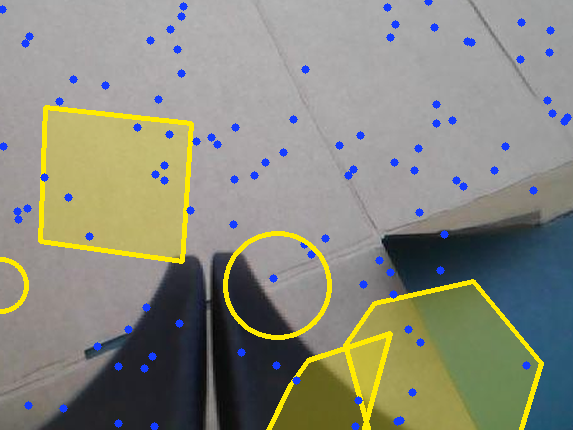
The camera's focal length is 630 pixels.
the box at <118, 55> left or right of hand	Left.
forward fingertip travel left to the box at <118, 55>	16.7 cm.
